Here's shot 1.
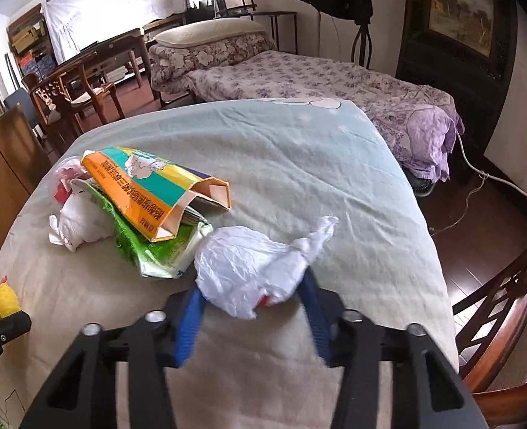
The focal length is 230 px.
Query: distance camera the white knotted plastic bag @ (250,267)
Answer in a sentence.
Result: Looking through the camera, the white knotted plastic bag @ (250,267) is about 100 millimeters away.
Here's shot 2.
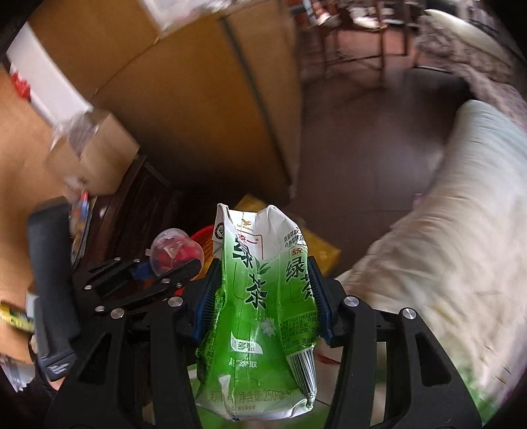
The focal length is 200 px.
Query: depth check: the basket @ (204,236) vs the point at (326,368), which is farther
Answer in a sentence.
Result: Given the basket @ (204,236) and the point at (326,368), the farther one from the lens is the basket @ (204,236).
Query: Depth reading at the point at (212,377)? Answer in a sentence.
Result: Seen from the camera, the point at (212,377) lies at a depth of 63 millimeters.
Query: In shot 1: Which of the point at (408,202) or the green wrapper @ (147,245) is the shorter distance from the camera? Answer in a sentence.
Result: In the depth comparison of the point at (408,202) and the green wrapper @ (147,245), the closer one is the green wrapper @ (147,245).
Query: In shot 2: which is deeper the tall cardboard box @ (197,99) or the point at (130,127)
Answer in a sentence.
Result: From the camera's viewpoint, the farther of the tall cardboard box @ (197,99) and the point at (130,127) is the point at (130,127).
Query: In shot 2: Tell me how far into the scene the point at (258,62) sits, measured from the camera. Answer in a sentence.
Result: The camera sees the point at (258,62) at a depth of 388 millimeters.
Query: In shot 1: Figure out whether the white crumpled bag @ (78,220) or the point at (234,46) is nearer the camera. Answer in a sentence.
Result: From the camera's viewpoint, the closer of the point at (234,46) and the white crumpled bag @ (78,220) is the white crumpled bag @ (78,220).
